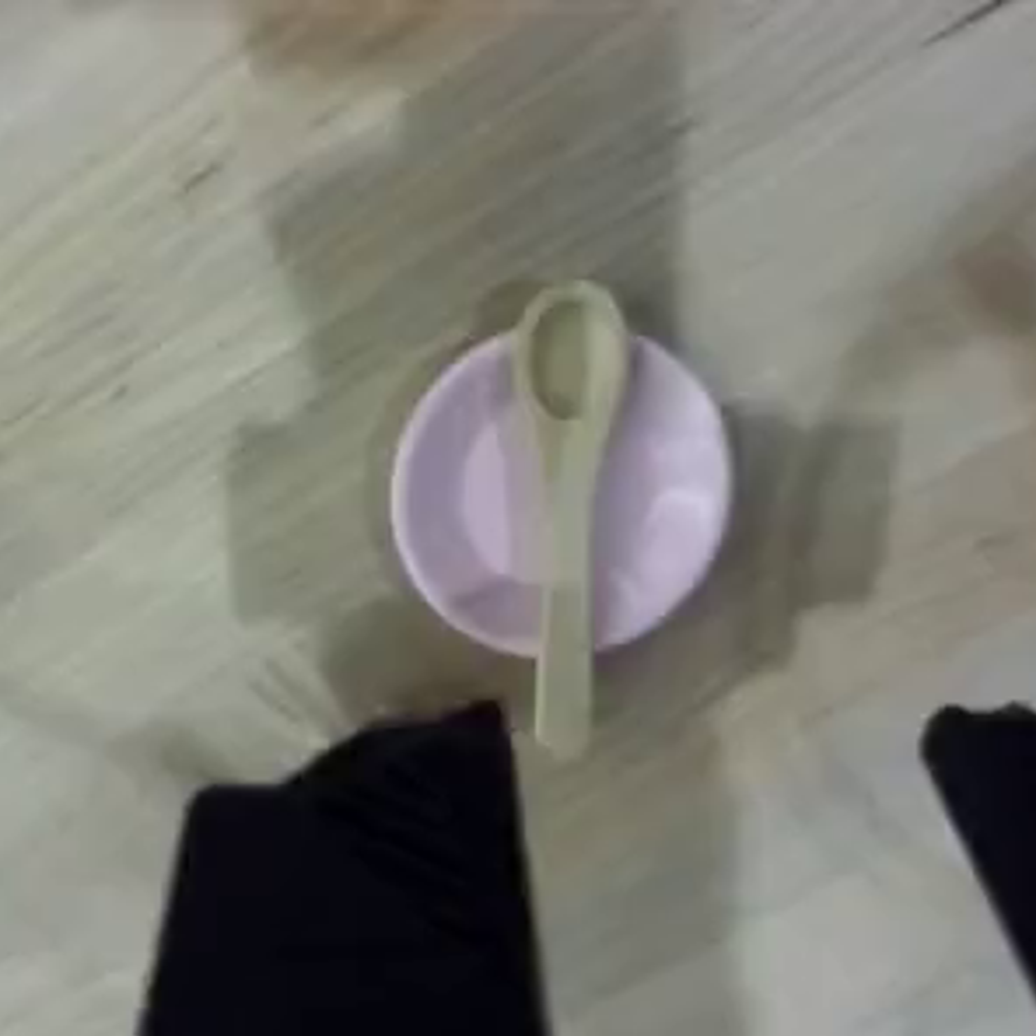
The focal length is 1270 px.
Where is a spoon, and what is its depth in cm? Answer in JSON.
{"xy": [568, 344], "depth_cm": 27.8}
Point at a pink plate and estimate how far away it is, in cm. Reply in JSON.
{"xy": [467, 484], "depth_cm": 29.5}
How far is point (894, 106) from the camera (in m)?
0.276
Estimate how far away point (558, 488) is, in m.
0.287
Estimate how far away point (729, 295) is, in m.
0.288
